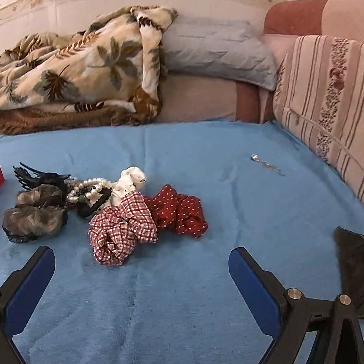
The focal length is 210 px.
From this vantage point, how far off is the blue cover seen at <180, 292>, in cm? Reply in plain English.
=> I'd estimate 19.7 centimetres.
Work out how far the point at <111, 36> is from the camera's viewpoint. Give it in cm. Reply in plain English.
=> Estimated at 47.0 centimetres.
Which one is farther, camera-wise: the point at <94, 194> or the point at <38, 258>? Reply in plain English.
=> The more distant is the point at <94, 194>.
Which of these is closer to the viewer: the point at <219, 199> or the point at <12, 287>? Reply in plain English.
=> The point at <12, 287> is closer.
Which has the larger distance to the camera, the point at <47, 153> or the point at <49, 214>? Reply in plain English.
=> The point at <47, 153> is more distant.
